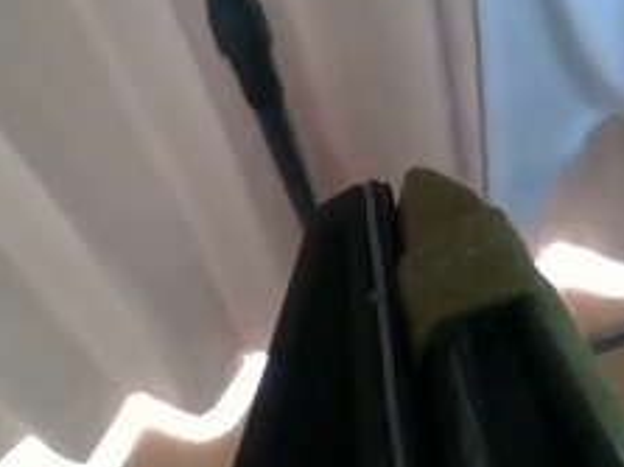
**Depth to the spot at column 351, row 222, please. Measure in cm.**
Approximately 12.4 centimeters.

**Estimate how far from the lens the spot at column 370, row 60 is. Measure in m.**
Around 0.881 meters.

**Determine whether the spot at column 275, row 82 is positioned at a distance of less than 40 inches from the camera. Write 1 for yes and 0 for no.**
1

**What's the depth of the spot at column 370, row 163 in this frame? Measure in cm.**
I'd estimate 103.8 centimeters.

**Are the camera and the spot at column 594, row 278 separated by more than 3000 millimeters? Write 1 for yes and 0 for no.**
0

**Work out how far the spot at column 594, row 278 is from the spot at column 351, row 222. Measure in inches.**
Estimated: 51.3 inches.

